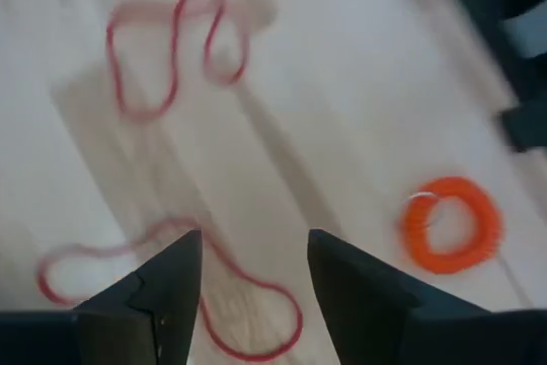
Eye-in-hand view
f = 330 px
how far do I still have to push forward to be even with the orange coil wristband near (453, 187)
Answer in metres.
0.077
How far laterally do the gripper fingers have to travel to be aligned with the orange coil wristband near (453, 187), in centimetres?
right 11.7
